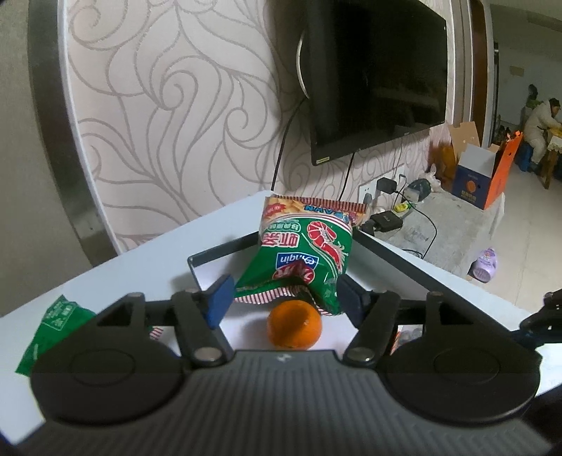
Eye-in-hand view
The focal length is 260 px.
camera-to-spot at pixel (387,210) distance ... 101.4 cm
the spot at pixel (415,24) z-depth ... 64.0 cm
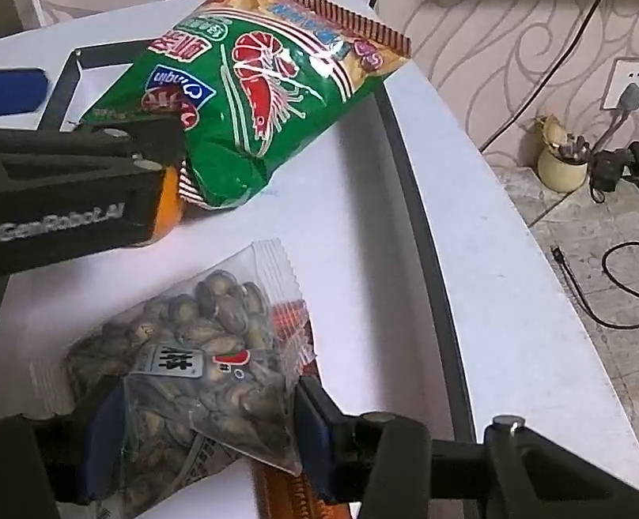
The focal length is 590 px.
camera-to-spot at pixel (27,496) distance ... 6.4 cm
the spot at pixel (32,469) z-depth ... 7.1 cm
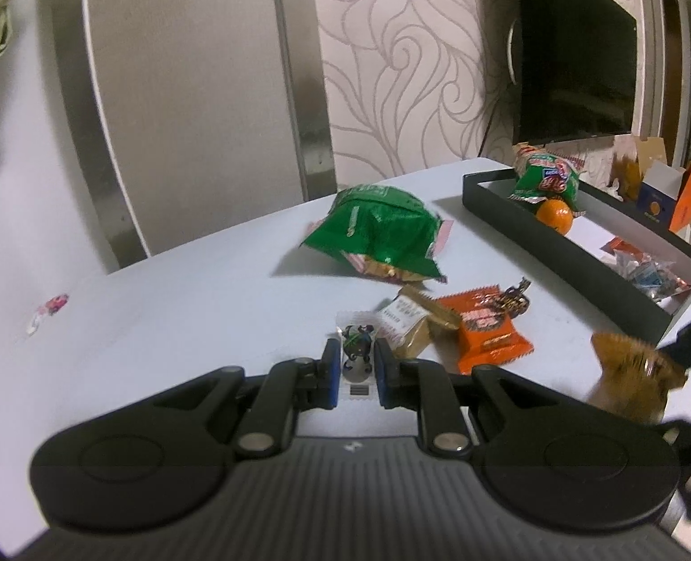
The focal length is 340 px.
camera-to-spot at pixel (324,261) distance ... 33.4 cm
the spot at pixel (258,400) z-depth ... 8.2 cm
